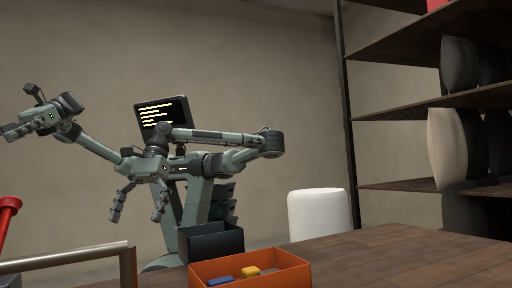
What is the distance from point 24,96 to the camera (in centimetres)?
330.1

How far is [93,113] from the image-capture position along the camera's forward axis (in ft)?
11.69

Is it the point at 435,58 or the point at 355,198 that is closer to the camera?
the point at 355,198

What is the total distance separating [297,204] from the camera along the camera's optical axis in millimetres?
2117

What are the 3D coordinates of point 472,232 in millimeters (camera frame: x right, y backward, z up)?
(1157, -1643, -473)

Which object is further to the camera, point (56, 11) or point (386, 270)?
point (56, 11)

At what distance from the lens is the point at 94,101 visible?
357.9 centimetres

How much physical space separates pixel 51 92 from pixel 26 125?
3.24 m

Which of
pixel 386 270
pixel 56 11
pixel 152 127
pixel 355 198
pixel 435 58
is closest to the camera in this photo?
pixel 386 270

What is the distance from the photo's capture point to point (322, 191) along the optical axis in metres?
2.18

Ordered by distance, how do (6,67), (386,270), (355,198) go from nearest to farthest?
(386,270)
(355,198)
(6,67)

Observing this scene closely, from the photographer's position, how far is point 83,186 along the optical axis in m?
3.46

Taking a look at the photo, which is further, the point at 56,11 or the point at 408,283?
the point at 56,11

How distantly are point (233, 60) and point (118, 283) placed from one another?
3.92 metres

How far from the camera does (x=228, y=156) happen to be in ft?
3.88

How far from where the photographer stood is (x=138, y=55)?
12.568 feet

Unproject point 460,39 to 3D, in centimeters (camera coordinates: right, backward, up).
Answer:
(121.8, -183.1, 62.3)

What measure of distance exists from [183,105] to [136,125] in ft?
9.16

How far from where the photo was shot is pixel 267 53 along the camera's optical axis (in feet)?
15.13

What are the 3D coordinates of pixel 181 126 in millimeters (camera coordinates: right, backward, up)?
(-303, -1249, 71)

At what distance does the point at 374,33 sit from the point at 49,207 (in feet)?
15.31

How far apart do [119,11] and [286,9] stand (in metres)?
2.45

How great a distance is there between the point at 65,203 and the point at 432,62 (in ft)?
12.99
